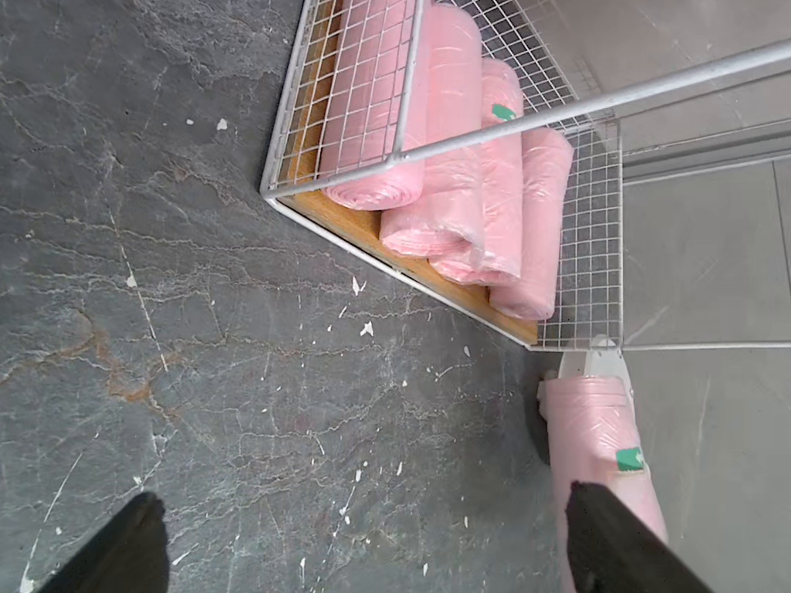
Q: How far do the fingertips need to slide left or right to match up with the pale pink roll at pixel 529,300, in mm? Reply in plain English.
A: Roughly 109 mm to the right.
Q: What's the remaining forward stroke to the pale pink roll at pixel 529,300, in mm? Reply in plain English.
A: Around 236 mm to go.
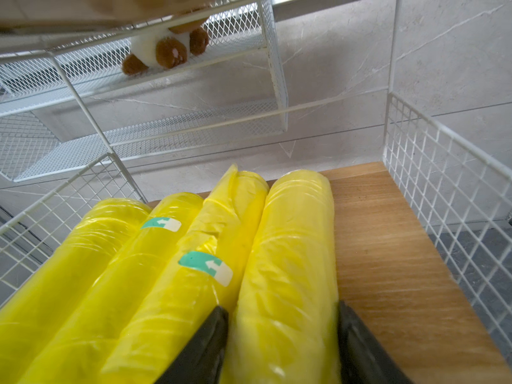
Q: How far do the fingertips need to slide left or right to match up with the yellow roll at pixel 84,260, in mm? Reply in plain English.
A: Roughly 136 mm to the left.
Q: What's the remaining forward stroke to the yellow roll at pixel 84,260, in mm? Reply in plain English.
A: Around 47 mm to go.
